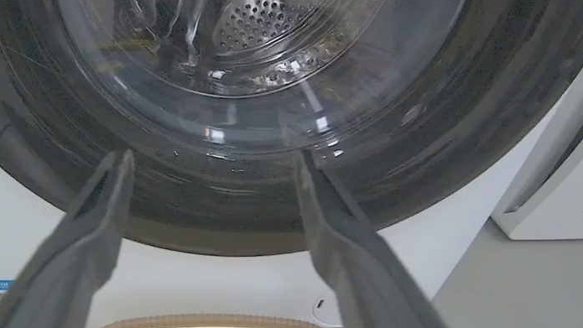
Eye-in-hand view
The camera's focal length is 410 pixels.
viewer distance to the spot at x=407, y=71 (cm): 37.5
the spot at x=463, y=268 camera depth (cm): 80.0
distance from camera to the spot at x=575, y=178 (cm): 76.9
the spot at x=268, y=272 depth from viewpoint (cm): 48.6
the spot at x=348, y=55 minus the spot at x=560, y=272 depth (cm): -46.5
